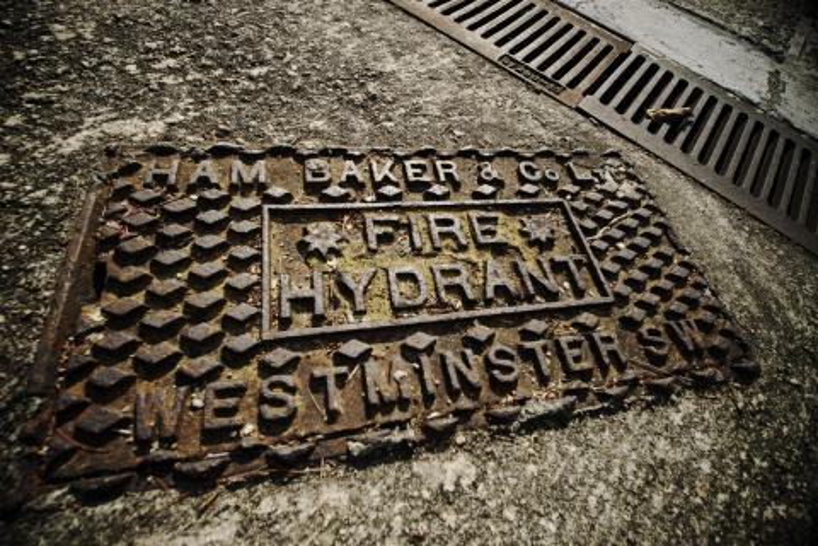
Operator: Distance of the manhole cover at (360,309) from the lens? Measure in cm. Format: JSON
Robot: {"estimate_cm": 40.4}
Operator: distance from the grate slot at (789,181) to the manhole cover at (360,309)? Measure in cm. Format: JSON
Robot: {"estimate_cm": 51.3}
